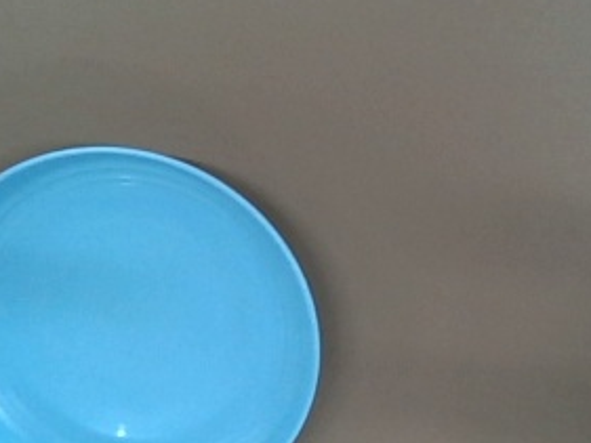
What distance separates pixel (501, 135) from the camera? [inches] 15.2 inches.
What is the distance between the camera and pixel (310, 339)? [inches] 15.9 inches.
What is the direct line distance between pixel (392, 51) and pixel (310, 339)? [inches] 5.7 inches.
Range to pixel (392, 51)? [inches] 15.0 inches.
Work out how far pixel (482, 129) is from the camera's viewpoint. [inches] 15.2 inches.
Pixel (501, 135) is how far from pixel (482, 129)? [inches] 0.4 inches.
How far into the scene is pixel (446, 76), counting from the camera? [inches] 15.0 inches.
